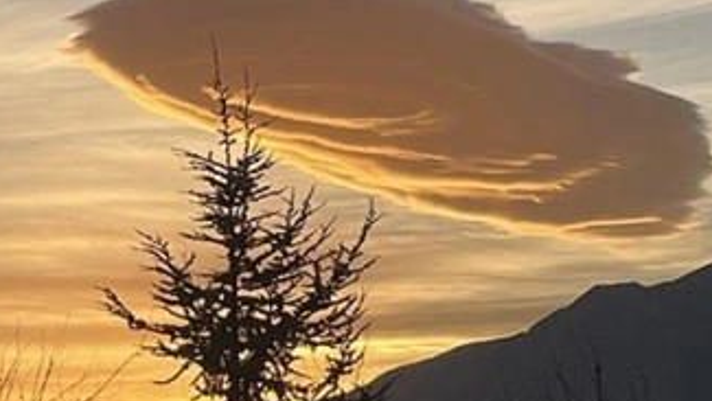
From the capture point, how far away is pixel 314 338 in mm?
24345

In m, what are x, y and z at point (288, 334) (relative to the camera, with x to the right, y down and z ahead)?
(-0.85, 1.66, 24.31)

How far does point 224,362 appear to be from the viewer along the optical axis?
79.1 ft

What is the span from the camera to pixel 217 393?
24294 mm

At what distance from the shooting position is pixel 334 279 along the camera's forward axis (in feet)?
80.7

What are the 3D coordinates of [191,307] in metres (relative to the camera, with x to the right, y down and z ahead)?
(-2.05, 1.34, 24.38)

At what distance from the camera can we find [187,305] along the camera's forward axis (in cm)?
2440

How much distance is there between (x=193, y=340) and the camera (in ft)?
79.8

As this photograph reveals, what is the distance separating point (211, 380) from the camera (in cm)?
2433

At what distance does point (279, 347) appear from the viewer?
24.3m

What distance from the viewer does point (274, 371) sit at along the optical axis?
2427 cm

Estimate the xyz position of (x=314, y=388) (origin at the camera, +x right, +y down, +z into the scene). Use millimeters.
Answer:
(-521, 2355, 24413)
